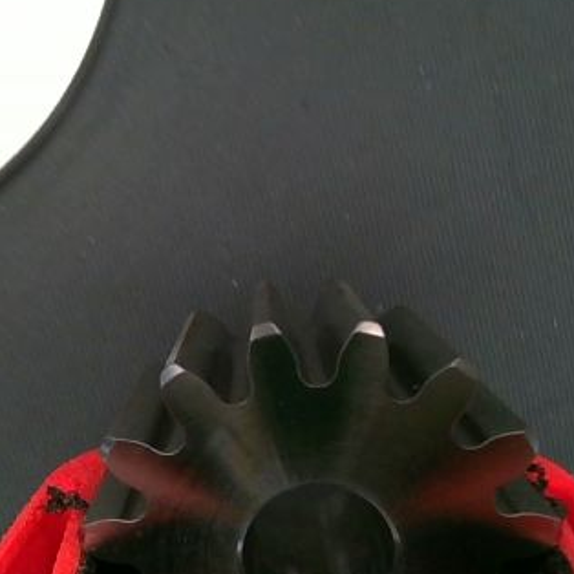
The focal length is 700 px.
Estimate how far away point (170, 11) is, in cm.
13.7
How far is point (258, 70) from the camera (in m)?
0.141
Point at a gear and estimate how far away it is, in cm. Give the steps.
Pixel: (324, 518)
Edge pixels: (95, 509), (554, 509)
Size in pixels = 554 − 95 = 459 px
True size ≈ 4.7 cm
Depth = focal length × true size ÷ size in pixels = 700 × 4.7 ÷ 459 = 7.2 cm
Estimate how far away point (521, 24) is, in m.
0.143
